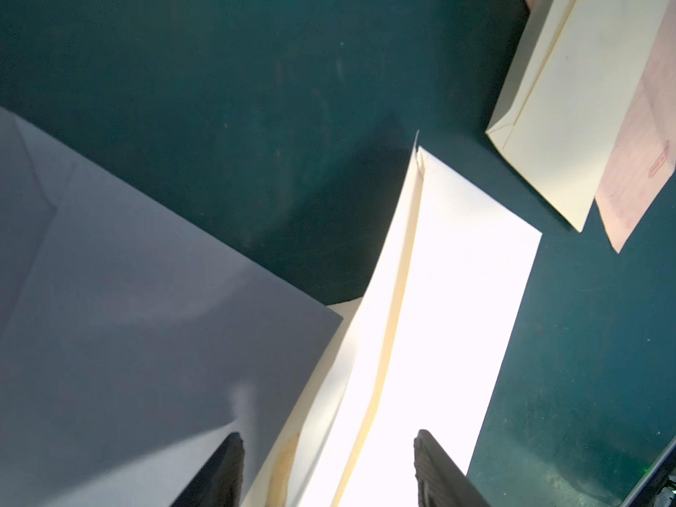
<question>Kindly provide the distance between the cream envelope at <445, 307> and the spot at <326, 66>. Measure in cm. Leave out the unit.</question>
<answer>11.4</answer>
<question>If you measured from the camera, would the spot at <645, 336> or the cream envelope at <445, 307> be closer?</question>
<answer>cream envelope at <445, 307></answer>
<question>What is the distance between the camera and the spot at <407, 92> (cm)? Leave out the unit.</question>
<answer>12.3</answer>
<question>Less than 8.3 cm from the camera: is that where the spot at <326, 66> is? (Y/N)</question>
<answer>N.</answer>
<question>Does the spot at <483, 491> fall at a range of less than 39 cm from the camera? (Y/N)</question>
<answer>Y.</answer>
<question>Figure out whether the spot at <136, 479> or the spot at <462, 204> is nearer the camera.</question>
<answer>spot at <136, 479></answer>
